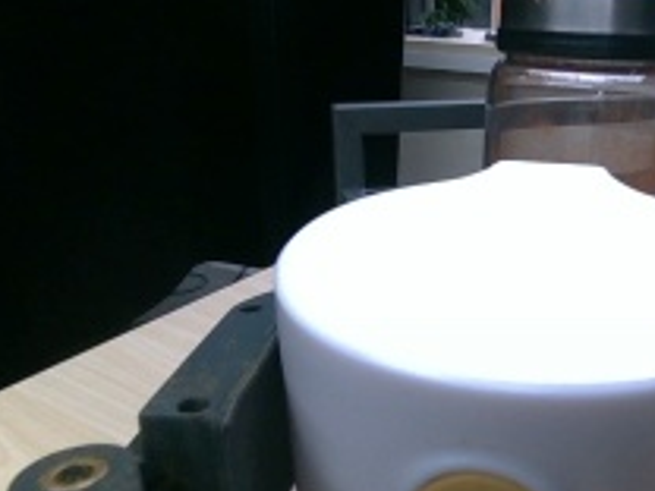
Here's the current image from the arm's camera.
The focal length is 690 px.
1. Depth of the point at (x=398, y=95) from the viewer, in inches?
That's 58.7 in.
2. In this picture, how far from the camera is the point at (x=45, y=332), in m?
1.403 m from the camera.
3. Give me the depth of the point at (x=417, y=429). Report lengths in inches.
Its depth is about 2.6 in.
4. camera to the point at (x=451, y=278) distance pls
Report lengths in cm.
Roughly 7.6 cm.
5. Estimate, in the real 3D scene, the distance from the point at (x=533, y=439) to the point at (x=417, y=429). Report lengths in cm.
It comes to 1.1 cm.
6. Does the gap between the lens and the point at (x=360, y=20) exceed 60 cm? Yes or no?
yes
